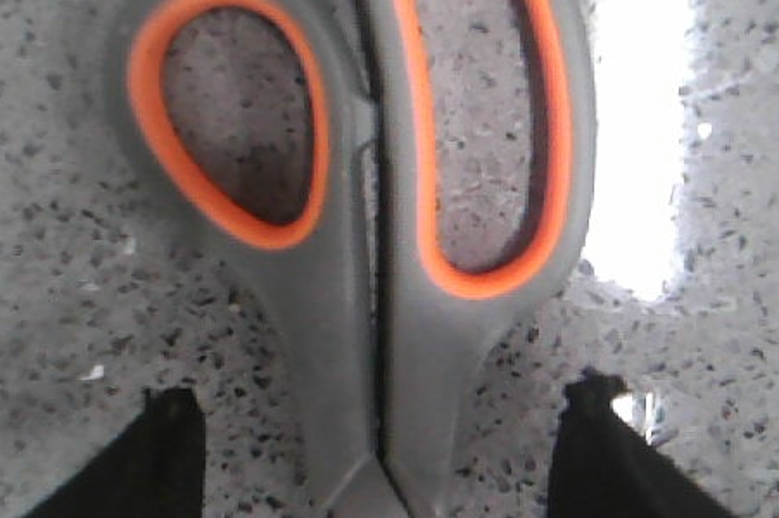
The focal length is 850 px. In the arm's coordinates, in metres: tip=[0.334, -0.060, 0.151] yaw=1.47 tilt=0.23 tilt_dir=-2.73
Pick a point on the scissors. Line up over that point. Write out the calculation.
Scissors: at (382, 389)
Where the gripper would land: (393, 386)
Gap right in the image ≈ -0.002 m
Gap up in the image ≈ -0.001 m
Image right, in the arm's axes = (cos(yaw), sin(yaw)) = (cos(1.47), sin(1.47)) = (0.101, 0.995)
Image up, in the arm's axes = (-sin(yaw), cos(yaw)) = (-0.995, 0.101)
Move = gap right * image right + gap up * image up = -0.002 * (0.101, 0.995) + (-0.001) * (-0.995, 0.101) = (0.001, -0.002) m
Goal = tip + move = (0.334, -0.060) + (0.001, -0.002) = (0.335, -0.062) m
Distance to move = sqrt(0.001^2 + (-0.002)^2) = 0.002 m
Already lined up (within 0.02 m)? 0.002 < 0.02, so yes
